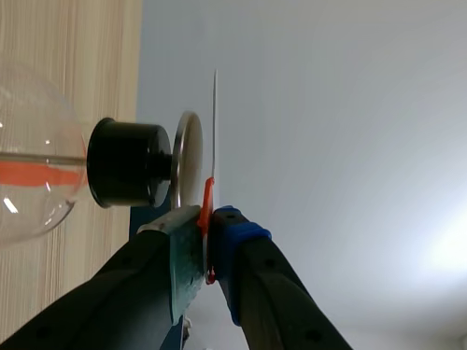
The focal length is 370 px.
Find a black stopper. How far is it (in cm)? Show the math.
Location: (129, 158)
Endpoints: (129, 123), (129, 205)
Size in pixels = 205 - 123 = 82 px
True size: about 3.5 cm
Distance = focal length * true size / size in pixels = 370 * 3.5 / 82 = 15.8 cm
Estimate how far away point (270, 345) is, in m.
0.07
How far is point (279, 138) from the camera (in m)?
1.18
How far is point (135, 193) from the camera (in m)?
0.15
